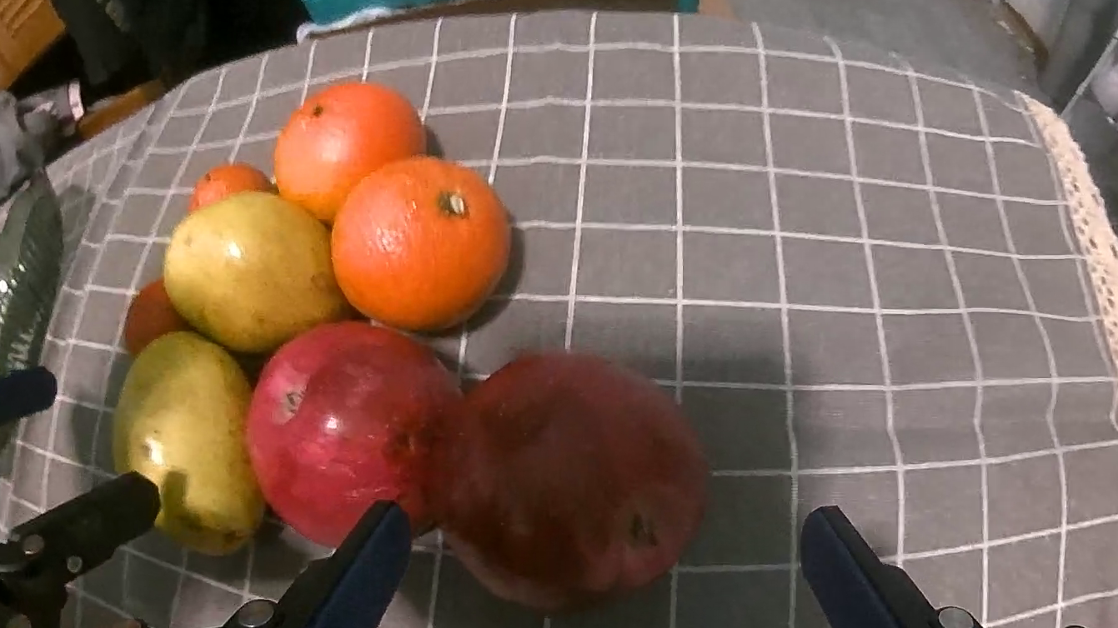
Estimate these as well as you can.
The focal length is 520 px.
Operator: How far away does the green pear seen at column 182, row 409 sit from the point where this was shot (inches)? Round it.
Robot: Roughly 5 inches
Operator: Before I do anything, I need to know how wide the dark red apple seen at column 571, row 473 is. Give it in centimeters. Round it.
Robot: Roughly 6 centimeters
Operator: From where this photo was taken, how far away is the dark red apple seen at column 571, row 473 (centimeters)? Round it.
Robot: Roughly 10 centimeters
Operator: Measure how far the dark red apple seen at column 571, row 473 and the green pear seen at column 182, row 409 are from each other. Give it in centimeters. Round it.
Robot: Roughly 13 centimeters
